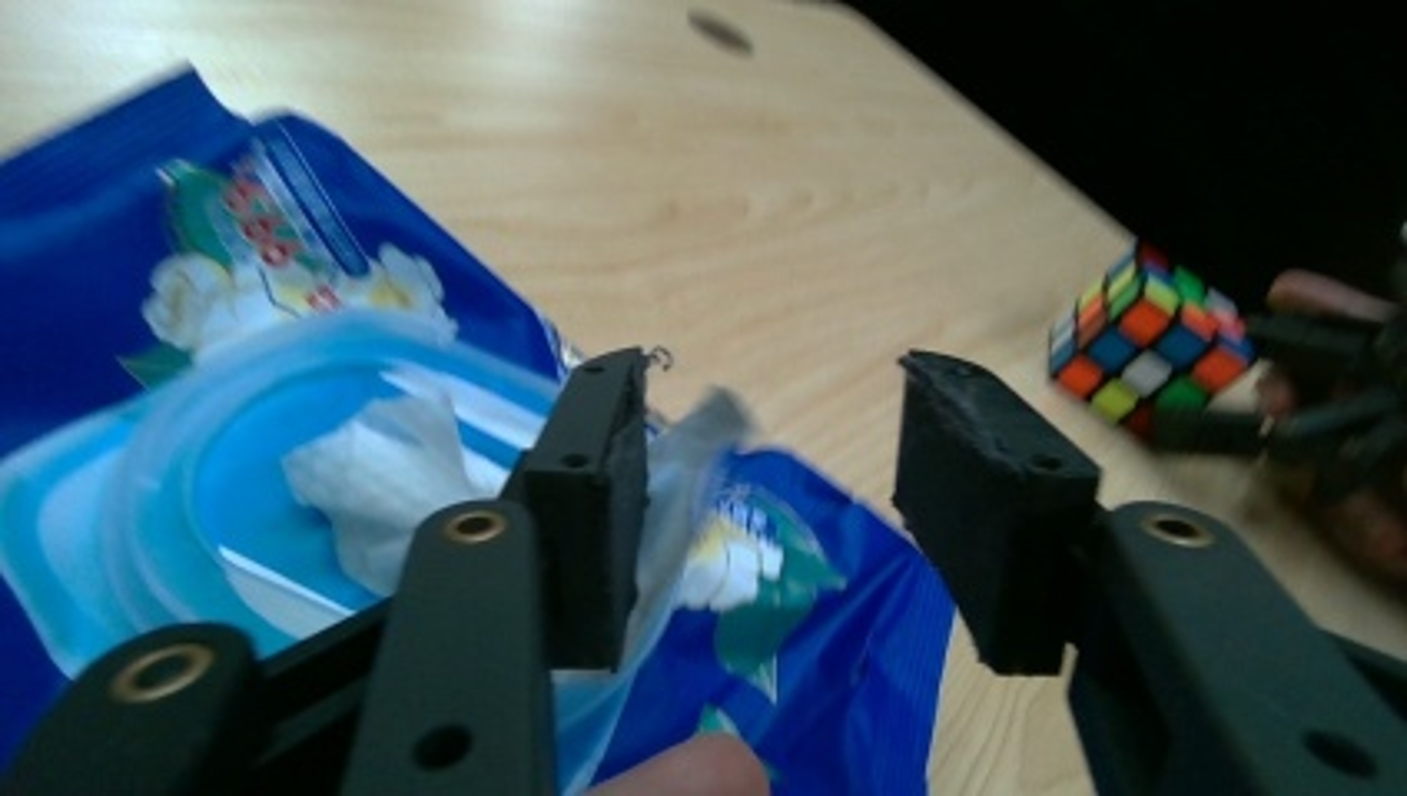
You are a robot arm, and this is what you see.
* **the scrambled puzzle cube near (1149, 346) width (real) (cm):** 7.1
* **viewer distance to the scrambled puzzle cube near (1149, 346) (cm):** 30.7
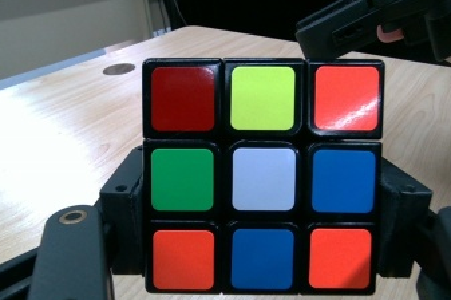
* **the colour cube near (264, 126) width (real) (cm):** 6.0
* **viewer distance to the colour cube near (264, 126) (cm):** 7.3
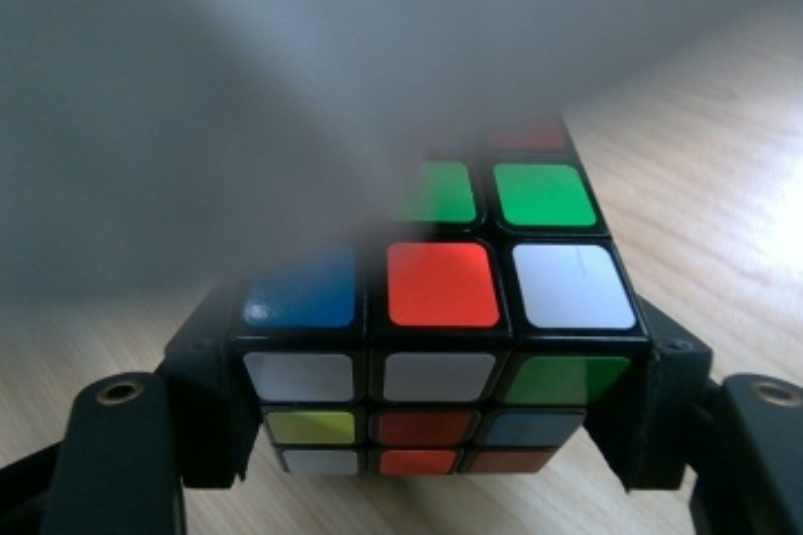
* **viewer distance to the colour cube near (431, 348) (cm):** 6.6
